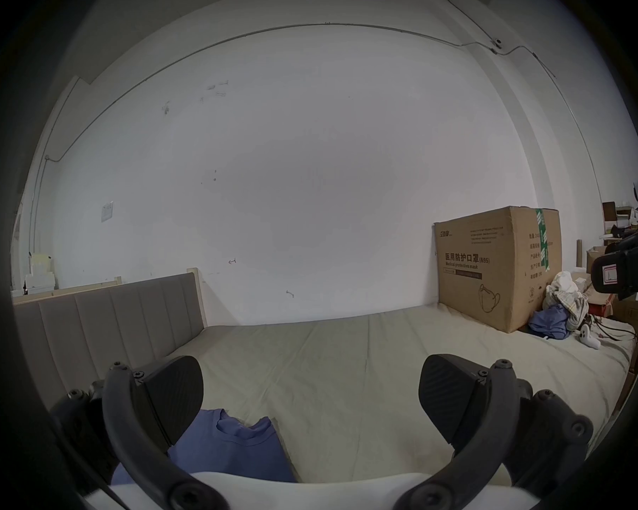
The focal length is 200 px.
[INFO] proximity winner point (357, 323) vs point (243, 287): point (357, 323)
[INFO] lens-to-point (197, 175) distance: 1.12 metres
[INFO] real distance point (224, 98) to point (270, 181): 0.88 metres
